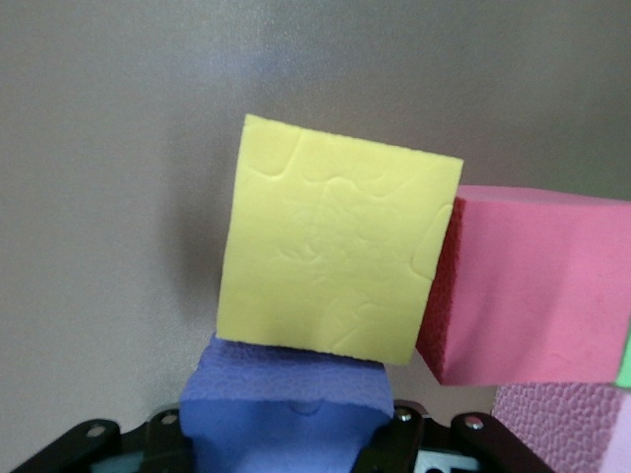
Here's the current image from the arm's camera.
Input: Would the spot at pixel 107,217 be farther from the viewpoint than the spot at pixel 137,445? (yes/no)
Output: yes
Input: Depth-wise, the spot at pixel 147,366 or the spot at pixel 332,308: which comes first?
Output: the spot at pixel 332,308
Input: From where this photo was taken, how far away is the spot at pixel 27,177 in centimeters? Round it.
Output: 15 cm
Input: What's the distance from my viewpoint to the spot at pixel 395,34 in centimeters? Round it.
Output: 15 cm
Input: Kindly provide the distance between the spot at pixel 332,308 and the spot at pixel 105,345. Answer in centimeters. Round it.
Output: 12 cm
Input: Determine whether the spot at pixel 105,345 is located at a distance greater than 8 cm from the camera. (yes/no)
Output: yes
